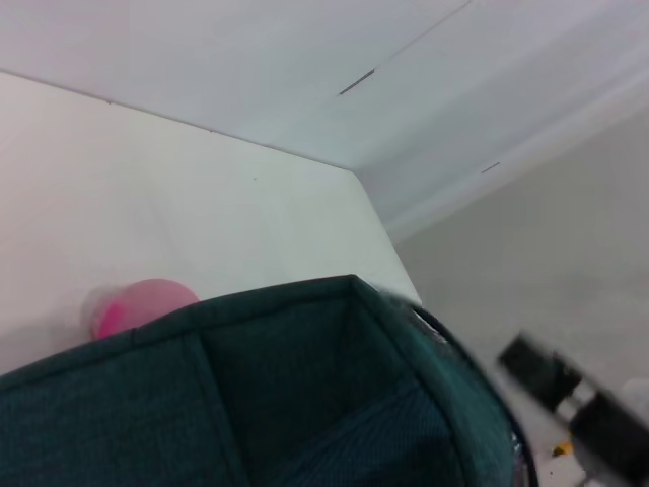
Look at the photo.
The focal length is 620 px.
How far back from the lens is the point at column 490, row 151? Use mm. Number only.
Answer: 1125
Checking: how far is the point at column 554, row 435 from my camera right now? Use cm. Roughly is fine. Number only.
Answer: 139
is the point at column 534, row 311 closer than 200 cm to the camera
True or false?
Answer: true
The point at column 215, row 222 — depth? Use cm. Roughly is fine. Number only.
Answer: 52
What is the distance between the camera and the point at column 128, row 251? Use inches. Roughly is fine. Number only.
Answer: 16
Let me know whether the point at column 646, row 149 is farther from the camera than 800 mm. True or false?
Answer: true
